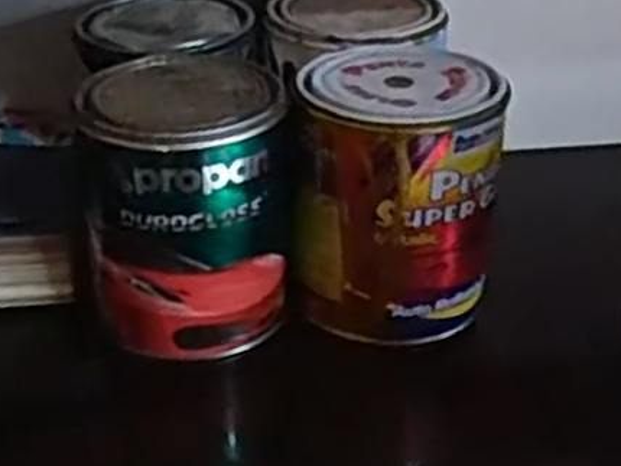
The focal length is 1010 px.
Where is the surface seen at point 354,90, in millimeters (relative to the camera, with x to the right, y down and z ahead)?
(22, -71, 513)

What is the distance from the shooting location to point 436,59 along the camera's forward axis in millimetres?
552

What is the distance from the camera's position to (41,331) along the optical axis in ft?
1.97

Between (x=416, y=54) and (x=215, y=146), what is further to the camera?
(x=416, y=54)

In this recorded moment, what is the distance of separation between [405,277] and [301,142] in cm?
8.8

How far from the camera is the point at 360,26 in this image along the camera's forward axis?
591 millimetres

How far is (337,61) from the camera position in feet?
1.79

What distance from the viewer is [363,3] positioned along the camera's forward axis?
0.62m

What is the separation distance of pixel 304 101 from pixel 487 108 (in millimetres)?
89

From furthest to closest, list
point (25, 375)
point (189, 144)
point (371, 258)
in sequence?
point (25, 375) > point (371, 258) > point (189, 144)

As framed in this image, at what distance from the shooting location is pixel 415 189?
0.50 metres

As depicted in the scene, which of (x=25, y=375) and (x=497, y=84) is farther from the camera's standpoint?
(x=25, y=375)

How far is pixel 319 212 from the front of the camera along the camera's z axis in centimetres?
52.2

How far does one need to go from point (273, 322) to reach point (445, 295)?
0.09 metres

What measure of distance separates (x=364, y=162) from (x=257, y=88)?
0.07 metres

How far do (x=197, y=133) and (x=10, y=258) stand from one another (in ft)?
0.51

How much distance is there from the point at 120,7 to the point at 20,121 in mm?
107

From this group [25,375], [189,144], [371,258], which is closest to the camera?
[189,144]

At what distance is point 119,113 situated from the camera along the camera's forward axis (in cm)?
48.5

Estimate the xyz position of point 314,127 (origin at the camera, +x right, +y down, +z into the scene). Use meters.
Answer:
(0.002, -0.052, 0.501)

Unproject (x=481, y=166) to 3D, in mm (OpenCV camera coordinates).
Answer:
(84, -32, 507)

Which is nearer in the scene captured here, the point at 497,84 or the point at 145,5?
the point at 497,84

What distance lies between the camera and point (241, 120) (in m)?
0.48
